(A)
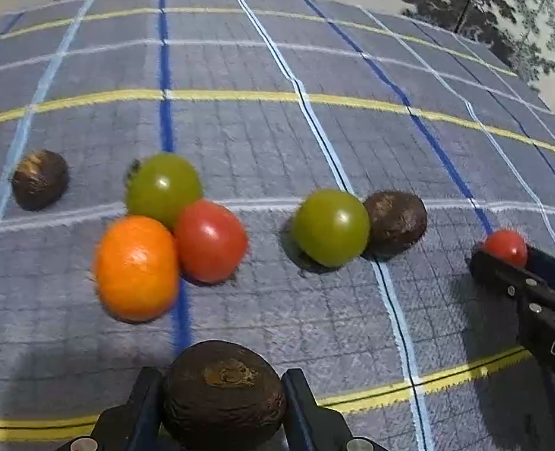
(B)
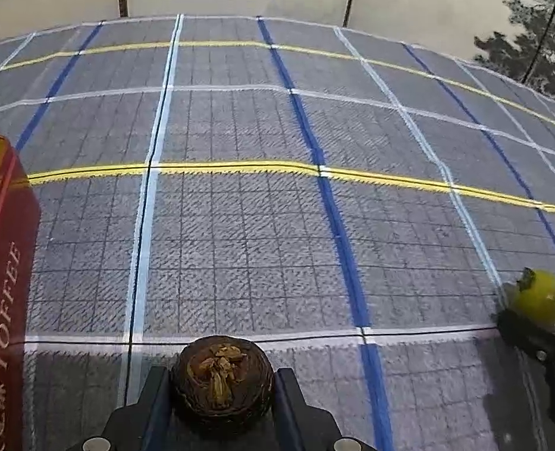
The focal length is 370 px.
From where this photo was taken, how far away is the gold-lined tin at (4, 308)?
about 11.4 cm

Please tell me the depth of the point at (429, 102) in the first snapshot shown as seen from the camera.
about 33.6 cm

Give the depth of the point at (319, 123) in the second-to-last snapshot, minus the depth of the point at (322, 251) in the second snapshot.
7.4 cm

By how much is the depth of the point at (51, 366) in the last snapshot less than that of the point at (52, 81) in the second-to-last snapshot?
12.8 cm

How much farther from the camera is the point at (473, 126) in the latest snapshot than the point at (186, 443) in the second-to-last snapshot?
24.9 cm

